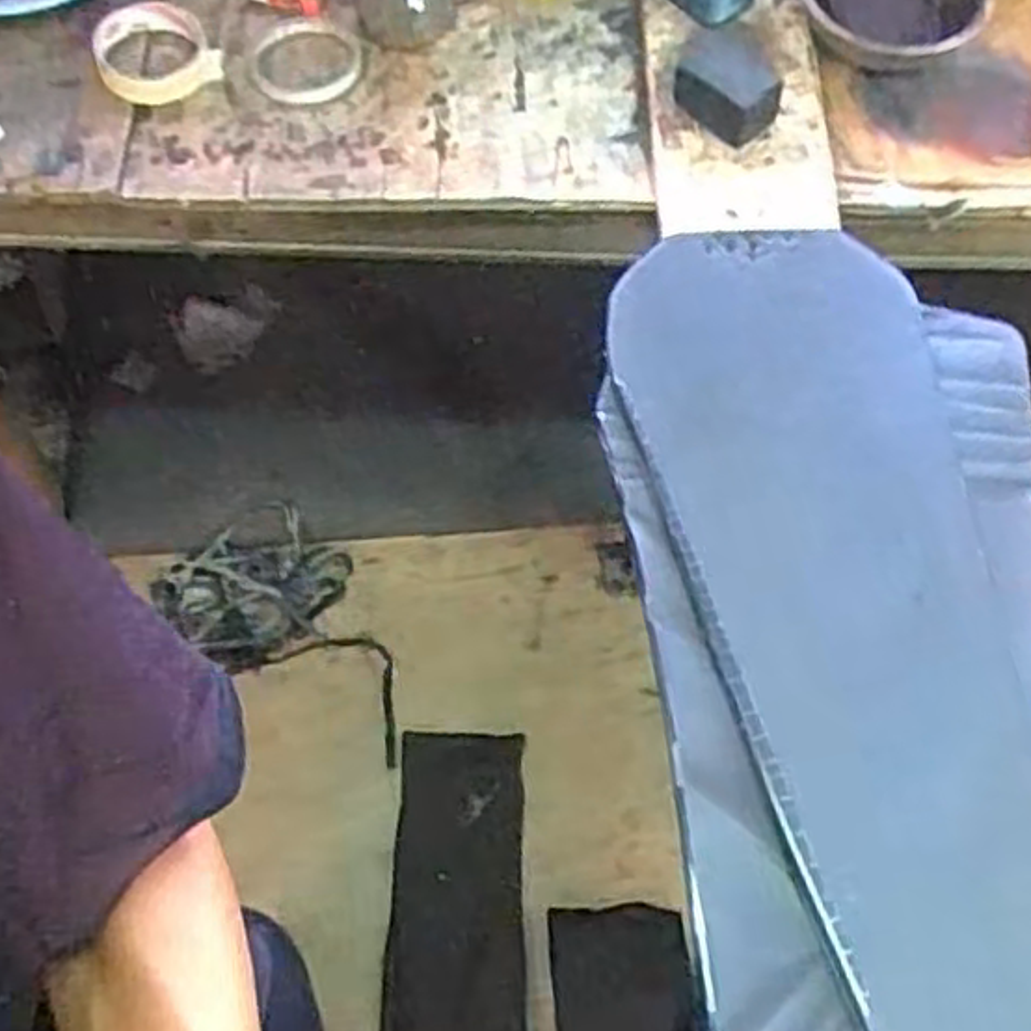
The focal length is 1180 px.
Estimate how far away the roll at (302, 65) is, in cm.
90.2
